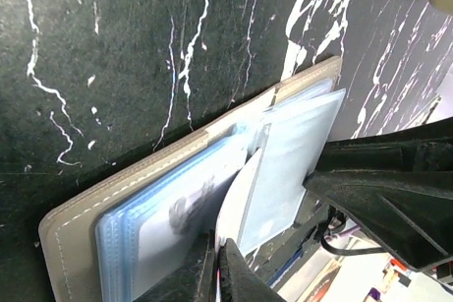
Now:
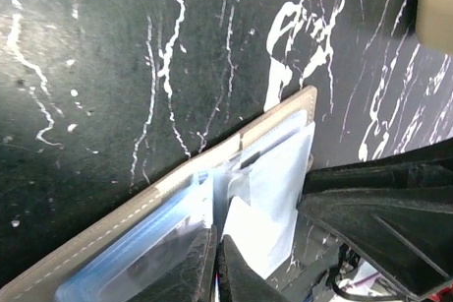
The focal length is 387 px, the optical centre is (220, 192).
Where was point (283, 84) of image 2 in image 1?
[297, 64]
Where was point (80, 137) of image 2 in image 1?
[99, 152]
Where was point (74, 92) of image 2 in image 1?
[93, 110]
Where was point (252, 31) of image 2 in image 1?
[273, 17]
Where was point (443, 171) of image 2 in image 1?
[451, 148]
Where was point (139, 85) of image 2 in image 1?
[158, 90]
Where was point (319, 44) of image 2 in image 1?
[336, 19]
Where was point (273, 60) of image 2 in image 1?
[290, 43]
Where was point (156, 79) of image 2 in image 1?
[176, 81]
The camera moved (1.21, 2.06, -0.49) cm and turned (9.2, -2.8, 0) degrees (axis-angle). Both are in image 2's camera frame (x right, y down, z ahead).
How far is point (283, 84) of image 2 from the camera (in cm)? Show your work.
In image 1: (297, 64)
Lens distortion: small
With the camera's turn undone = (297, 64) rotated by (-9.2, 2.8, 0) degrees = (314, 129)
Disparity in y = 129 - 84 = 45 px
Pixels from centre = 129 - 192 = -63 px
Depth = (focal length * move down - pixels from centre * move ahead) / disparity = (387 * 2.06 - (-63) * (-0.49)) / 45 = (797.22 - 30.87) / 45 = 766.35 / 45 = 17.0 cm
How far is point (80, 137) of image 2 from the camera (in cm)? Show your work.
In image 1: (99, 152)
Lens distortion: small
With the camera's turn undone = (99, 152) rotated by (-9.2, 2.8, 0) degrees = (120, 214)
Disparity in y = 214 - 137 = 77 px
Pixels from centre = 214 - 192 = 22 px
Depth = (focal length * move down - pixels from centre * move ahead) / disparity = (387 * 2.06 - 22 * (-0.49)) / 77 = (797.22 - (-10.78)) / 77 = 808 / 77 = 10.5 cm
